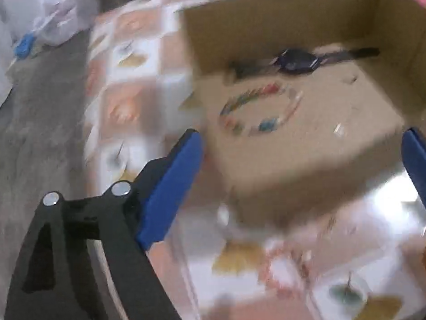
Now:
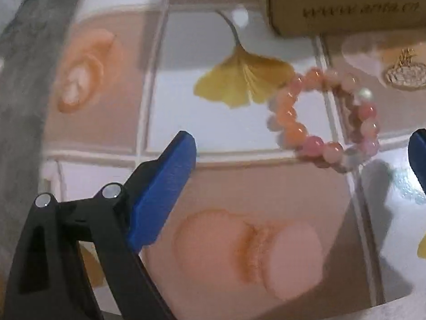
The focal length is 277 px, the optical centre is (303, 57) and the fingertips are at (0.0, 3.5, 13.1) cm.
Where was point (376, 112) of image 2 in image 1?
[316, 264]
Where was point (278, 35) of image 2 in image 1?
[248, 225]
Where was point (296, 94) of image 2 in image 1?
[269, 263]
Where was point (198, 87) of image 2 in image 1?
[214, 270]
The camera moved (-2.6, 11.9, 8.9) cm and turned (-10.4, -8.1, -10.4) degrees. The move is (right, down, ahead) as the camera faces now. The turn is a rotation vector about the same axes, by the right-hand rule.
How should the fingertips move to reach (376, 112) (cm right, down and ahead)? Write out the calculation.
Same point in image 1: (316, 264)
Lens distortion: too large to triangulate
Depth by eye ≈ 13.3 cm
Right of the camera = (x - centre x) × depth / focal length = (376 - 303) × 13.3 / 277 = 3.5 cm
Down from the camera = (y - centre y) × depth / focal length = (112 - 57) × 13.3 / 277 = 2.6 cm
From the fingertips = (right, down, depth) - fingertips = (3.5, 2.6, 13.3) - (0.0, 3.5, 13.1) = (3.5, -0.9, 0.2) cm
Is that point where the fingertips would close? maybe
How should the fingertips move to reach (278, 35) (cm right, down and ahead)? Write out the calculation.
Same point in image 1: (248, 225)
Lens distortion: too large to triangulate
Depth by eye ≈ 16.1 cm
Right of the camera = (x - centre x) × depth / focal length = (278 - 303) × 16.1 / 277 = -1.5 cm
Down from the camera = (y - centre y) × depth / focal length = (35 - 57) × 16.1 / 277 = -1.3 cm
From the fingertips = (right, down, depth) - fingertips = (-1.5, -1.3, 16.1) - (0.0, 3.5, 13.1) = (-1.5, -4.8, 3.0) cm
Is that point where the fingertips would close? no
